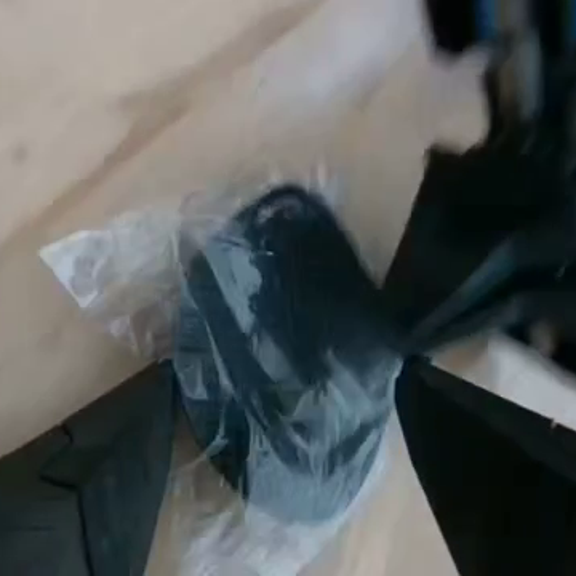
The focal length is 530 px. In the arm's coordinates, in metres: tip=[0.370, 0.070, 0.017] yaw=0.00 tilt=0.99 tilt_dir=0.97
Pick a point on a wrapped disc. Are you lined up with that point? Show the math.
Wrapped disc: at (279, 336)
Spot straight below the gripper: (243, 391)
Error right in the image ≈ 0.011 m
Error up in the image ≈ 0.015 m
Image right, in the arm's axes = (cos(yaw), sin(yaw)) = (cos(0.00), sin(0.00)) = (1.000, 0.000)
Image up, in the arm's axes = (-sin(yaw), cos(yaw)) = (0.000, 1.000)
Move = error right * image right + error up * image up = 0.011 * (1.000, 0.000) + 0.015 * (0.000, 1.000) = (0.011, 0.015) m
Target = tip + move = (0.370, 0.070) + (0.011, 0.015) = (0.381, 0.085) m
Length of the move = sqrt(0.011^2 + 0.015^2) = 0.019 m
Lined up (within 0.02 m)? 0.019 < 0.02, so yes
